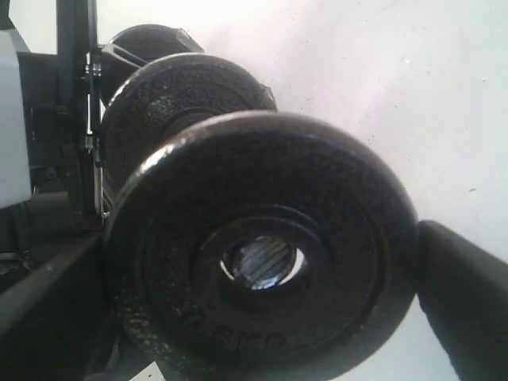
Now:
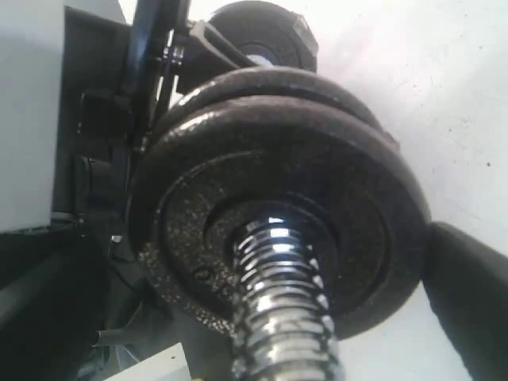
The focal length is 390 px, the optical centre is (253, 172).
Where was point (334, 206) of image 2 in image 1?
moved
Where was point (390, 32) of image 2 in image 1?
[247, 46]
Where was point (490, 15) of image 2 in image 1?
[306, 24]
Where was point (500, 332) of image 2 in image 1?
on the gripper
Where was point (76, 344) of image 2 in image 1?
on the gripper
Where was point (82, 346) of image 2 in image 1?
on the gripper
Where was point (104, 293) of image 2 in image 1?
on the gripper
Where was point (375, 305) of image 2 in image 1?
on the gripper
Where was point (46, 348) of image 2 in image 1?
on the gripper
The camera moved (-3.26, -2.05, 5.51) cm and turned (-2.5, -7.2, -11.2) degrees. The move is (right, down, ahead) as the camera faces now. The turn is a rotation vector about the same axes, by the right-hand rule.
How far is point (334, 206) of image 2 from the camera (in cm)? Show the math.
Same point in image 1: it moved, so can't triangulate
Depth ~ 9.2 cm
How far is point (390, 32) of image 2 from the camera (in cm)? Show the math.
Same point in image 1: (247, 46)
Lens distortion: small
Corrected for the turn = (247, 46) rotated by (2.5, 7.2, 11.2) degrees = (323, 32)
Disparity in x = 323 - 390 = -67 px
Pixels from centre = 323 - 253 = 70 px
Depth = (focal length * move right - pixels from centre * move ahead) / disparity = (390 * (-3.26) - 70 * 5.51) / (-67) = (-1271.4 - 385.7) / (-67) = -1657.1 / (-67) = 24.7 cm
